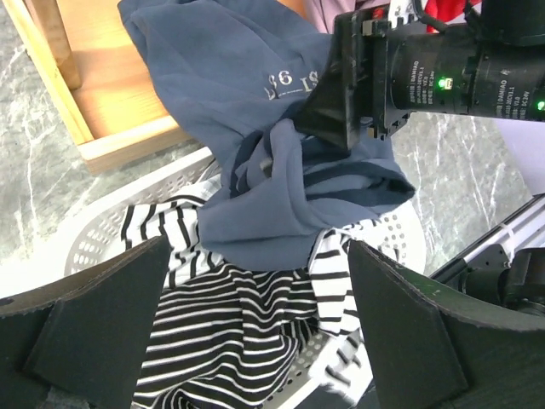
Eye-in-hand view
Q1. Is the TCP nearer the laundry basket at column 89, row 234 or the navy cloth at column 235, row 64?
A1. The laundry basket

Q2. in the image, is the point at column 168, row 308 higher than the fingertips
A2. No

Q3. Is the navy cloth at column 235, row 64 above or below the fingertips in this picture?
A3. Above

